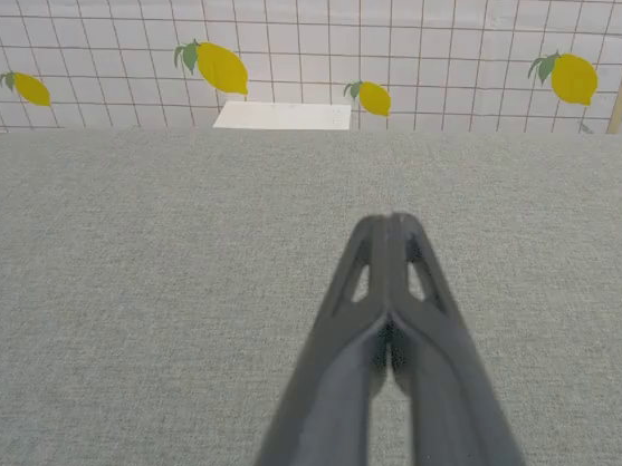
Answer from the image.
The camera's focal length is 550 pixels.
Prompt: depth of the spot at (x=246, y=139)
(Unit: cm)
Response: I'd say 43.0cm.

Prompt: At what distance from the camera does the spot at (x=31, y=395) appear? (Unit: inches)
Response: 9.8in from the camera.

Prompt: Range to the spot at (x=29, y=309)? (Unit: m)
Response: The spot at (x=29, y=309) sits about 0.290m away.

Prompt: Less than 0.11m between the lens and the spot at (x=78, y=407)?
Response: no

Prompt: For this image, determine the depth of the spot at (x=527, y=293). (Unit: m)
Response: Depth: 0.269m.

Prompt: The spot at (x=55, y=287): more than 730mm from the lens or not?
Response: no

